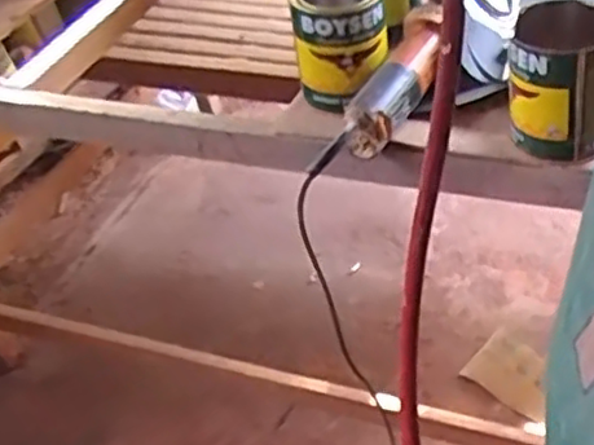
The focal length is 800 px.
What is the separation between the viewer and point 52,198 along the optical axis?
6.953 feet

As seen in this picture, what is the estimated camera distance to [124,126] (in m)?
1.03

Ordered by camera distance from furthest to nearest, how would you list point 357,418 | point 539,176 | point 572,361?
point 357,418
point 539,176
point 572,361

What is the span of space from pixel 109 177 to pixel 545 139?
164.0cm

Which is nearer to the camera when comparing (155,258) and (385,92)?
(385,92)

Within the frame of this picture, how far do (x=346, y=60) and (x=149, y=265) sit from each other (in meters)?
1.18

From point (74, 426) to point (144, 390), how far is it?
0.17 m

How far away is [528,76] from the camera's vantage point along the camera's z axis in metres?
0.75

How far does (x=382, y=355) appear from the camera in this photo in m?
1.64

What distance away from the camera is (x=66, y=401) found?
169.6cm

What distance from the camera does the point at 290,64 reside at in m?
1.85

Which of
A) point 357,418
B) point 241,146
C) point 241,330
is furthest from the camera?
point 241,330

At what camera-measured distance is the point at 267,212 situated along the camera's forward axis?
205.1 centimetres

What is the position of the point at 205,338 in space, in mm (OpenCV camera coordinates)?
(-188, 243, 1726)

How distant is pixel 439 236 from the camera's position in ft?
6.20

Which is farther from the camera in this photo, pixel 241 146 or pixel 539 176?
pixel 241 146

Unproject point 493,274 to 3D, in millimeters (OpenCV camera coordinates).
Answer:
(442, 118, 1767)

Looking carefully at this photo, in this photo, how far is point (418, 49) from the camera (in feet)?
2.97

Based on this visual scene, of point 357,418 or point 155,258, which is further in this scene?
point 155,258

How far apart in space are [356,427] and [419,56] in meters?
0.83

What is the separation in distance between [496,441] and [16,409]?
99.5 cm

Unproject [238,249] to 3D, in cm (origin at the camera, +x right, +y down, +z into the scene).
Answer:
(-13.5, 6.4, 196.3)

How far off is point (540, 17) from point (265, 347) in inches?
41.50
